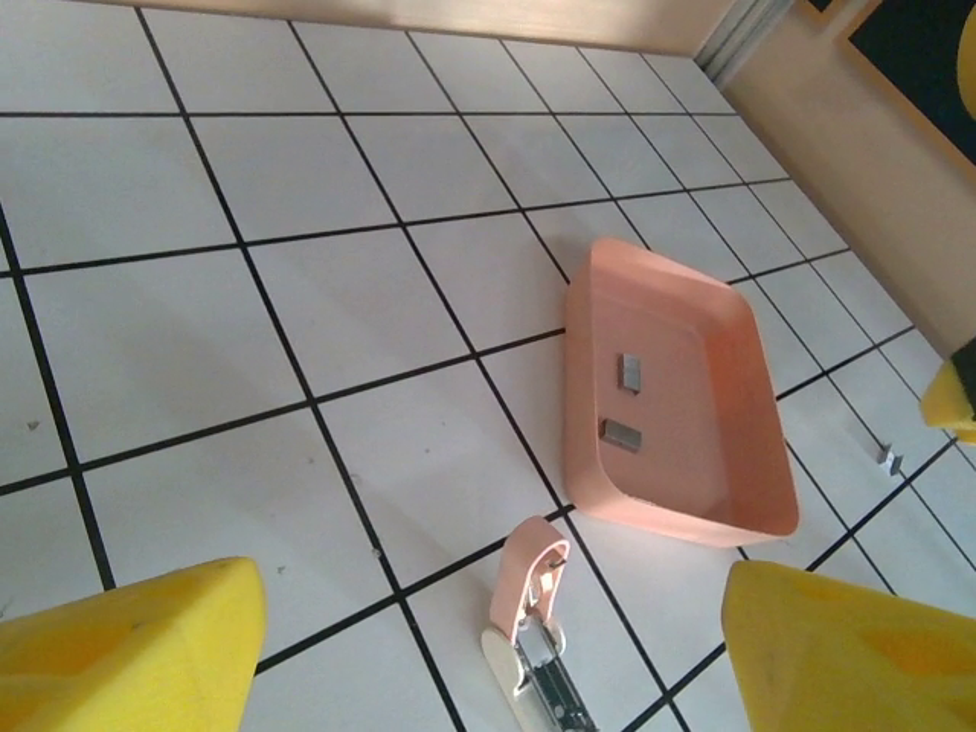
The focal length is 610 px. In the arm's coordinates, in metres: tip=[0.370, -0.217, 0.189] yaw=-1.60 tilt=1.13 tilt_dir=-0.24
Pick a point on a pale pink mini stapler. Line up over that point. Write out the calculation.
Pale pink mini stapler: pixel (523, 641)
Where the gripper would land: (298, 712)
Error right in the picture ≈ 0.084 m
Error up in the picture ≈ 0.027 m
Picture right, in the arm's axes = (cos(yaw), sin(yaw)) = (cos(-1.60), sin(-1.60)) = (-0.029, -1.000)
Picture up, in the arm's axes = (-sin(yaw), cos(yaw)) = (1.000, -0.029)
Move = error right × picture right + error up × picture up = 0.084 × (-0.029, -1.000) + 0.027 × (1.000, -0.029) = (0.025, -0.085) m
Target = tip + move = (0.370, -0.217) + (0.025, -0.085) = (0.395, -0.302) m
Distance to move = √(0.025² + (-0.085)²) = 0.089 m
Lined up already (within 0.02 m)? 0.089 ≥ 0.02, so no
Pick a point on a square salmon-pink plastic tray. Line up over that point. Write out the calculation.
Square salmon-pink plastic tray: pixel (706, 479)
Where the gripper would land: (298, 712)
Error right in the picture ≈ 0.221 m
Error up in the picture ≈ 0.135 m
Picture right, in the arm's axes = (cos(yaw), sin(yaw)) = (cos(-1.60), sin(-1.60)) = (-0.029, -1.000)
Picture up, in the arm's axes = (-sin(yaw), cos(yaw)) = (1.000, -0.029)
Move = error right × picture right + error up × picture up = 0.221 × (-0.029, -1.000) + 0.135 × (1.000, -0.029) = (0.129, -0.225) m
Target = tip + move = (0.370, -0.217) + (0.129, -0.225) = (0.499, -0.442) m
Distance to move = √(0.129² + (-0.225)²) = 0.259 m
Lined up already (within 0.02 m)? 0.259 ≥ 0.02, so no
